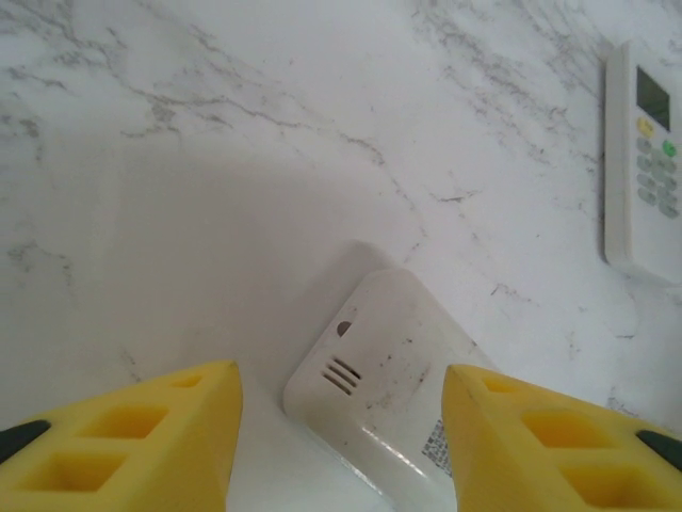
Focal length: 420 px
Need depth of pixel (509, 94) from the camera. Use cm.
approx. 18.9 cm
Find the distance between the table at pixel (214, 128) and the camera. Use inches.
approx. 4.6 in
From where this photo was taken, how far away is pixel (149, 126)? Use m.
approx. 0.108 m
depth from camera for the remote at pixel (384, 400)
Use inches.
approx. 4.4 in
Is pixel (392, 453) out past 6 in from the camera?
no
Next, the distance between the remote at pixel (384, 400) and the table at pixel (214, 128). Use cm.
approx. 8.8 cm
